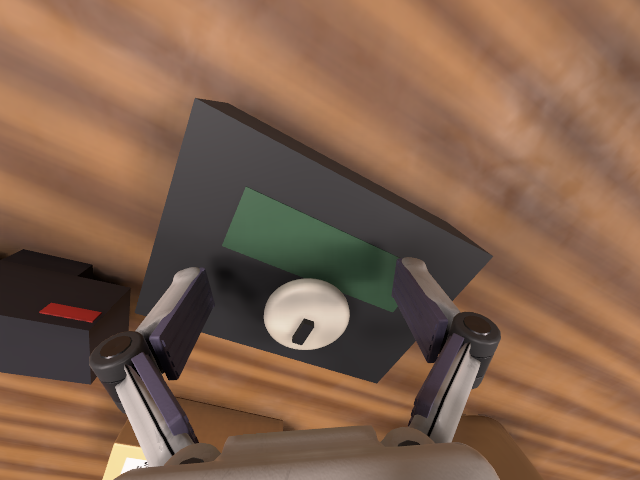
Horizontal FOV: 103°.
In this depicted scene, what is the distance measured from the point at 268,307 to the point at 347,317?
0.043 metres

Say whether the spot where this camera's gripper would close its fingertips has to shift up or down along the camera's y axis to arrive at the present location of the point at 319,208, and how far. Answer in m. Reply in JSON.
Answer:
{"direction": "up", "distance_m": 0.038}

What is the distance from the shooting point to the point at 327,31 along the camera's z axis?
0.472 ft

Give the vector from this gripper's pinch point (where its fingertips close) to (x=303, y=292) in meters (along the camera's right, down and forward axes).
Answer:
(0.000, 0.005, -0.005)

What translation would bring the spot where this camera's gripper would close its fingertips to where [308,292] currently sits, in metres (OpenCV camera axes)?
(0.003, 0.005, -0.005)

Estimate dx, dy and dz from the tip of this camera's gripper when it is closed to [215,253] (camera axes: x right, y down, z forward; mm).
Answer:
(-49, -14, 6)

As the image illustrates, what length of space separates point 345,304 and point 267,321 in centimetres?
4.3

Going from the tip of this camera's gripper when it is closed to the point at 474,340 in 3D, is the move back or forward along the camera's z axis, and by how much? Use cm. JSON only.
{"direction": "back", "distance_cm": 5.1}

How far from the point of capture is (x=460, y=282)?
0.162 meters

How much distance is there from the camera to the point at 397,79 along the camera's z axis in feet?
0.514

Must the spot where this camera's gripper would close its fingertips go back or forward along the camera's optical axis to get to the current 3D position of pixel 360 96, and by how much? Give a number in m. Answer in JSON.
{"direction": "forward", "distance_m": 0.025}

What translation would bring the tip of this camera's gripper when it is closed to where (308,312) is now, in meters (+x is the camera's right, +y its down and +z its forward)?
(0.002, 0.017, 0.001)

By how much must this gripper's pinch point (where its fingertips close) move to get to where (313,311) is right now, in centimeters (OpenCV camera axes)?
(0.5, 1.7, 0.1)

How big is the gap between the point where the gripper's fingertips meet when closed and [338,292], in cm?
2.0

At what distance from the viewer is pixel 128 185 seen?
17.4cm

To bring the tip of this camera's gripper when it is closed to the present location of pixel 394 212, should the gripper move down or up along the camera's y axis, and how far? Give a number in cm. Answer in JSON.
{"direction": "up", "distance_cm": 3.7}

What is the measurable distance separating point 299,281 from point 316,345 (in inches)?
1.70

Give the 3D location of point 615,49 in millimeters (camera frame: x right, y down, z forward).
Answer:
(184, -119, 158)

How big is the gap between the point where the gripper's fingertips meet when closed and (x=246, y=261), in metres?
0.036

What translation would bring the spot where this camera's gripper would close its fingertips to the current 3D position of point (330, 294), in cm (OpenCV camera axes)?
(1.4, 0.7, -0.3)
